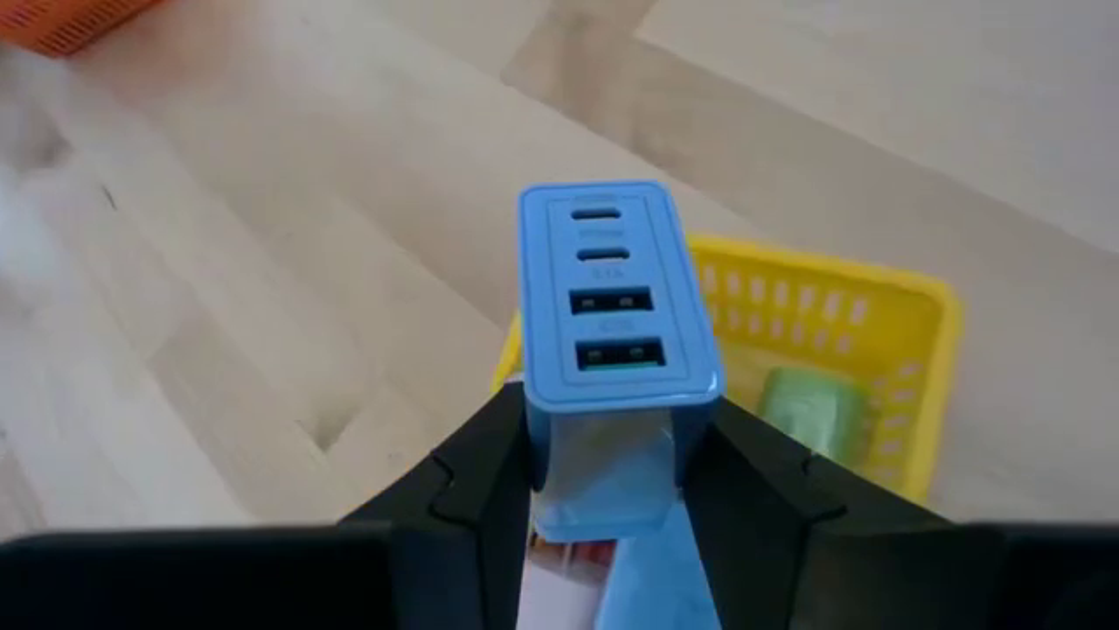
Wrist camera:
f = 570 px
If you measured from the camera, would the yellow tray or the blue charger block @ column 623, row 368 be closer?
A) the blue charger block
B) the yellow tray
A
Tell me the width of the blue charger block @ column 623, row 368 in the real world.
2.7 cm.
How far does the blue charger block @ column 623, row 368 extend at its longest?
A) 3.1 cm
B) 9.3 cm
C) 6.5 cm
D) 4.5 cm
C
